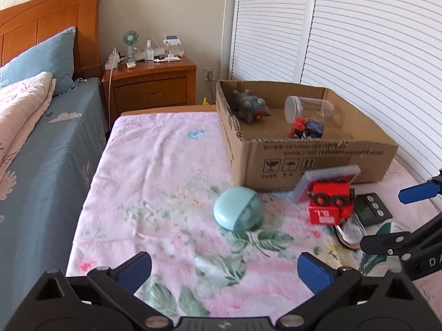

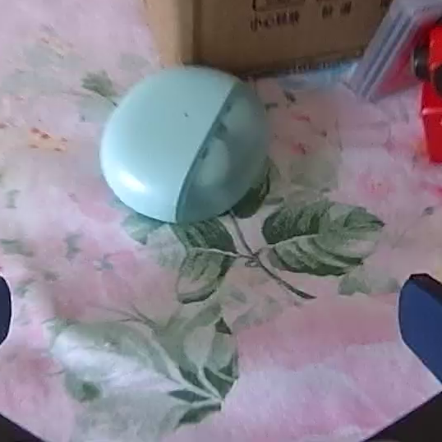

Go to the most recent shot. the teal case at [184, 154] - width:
2.1 inches
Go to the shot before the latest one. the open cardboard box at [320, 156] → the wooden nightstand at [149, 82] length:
39.9 inches
